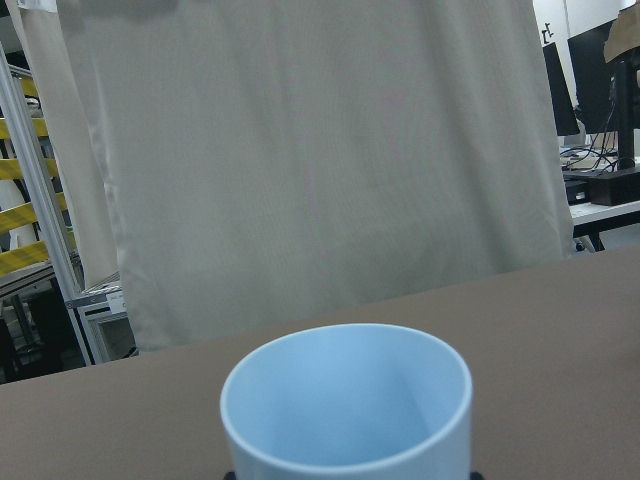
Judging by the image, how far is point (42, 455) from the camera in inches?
13.57

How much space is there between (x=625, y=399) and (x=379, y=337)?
0.170 m

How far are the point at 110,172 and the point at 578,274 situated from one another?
95.3cm

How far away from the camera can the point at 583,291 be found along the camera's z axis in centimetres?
41.5

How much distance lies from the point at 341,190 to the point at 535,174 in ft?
1.397

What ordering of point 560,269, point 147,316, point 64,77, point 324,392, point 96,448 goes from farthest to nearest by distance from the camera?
point 64,77
point 147,316
point 560,269
point 96,448
point 324,392

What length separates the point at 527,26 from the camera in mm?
985

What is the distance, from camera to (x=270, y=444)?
0.169 meters

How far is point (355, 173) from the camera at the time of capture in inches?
41.62

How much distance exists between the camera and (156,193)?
1046mm

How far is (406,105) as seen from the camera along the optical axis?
3.382 ft

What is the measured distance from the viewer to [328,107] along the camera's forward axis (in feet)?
3.379

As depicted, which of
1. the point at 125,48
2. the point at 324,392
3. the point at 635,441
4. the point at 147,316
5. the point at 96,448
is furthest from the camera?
the point at 147,316

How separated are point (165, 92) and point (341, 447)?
988mm

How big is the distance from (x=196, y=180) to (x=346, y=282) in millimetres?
415

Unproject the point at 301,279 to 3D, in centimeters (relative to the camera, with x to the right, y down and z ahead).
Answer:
(-4.4, 8.6, 108.8)

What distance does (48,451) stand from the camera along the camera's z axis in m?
0.348

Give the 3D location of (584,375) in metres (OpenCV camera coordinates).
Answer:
(0.164, 0.083, 0.288)

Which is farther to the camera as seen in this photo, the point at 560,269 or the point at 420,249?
the point at 420,249

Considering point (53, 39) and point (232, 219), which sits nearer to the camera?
point (232, 219)

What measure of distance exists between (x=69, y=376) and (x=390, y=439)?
0.445m

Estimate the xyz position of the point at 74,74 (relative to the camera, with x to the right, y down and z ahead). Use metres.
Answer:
(-0.544, -0.372, 1.026)

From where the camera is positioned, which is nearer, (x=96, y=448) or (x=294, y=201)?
(x=96, y=448)
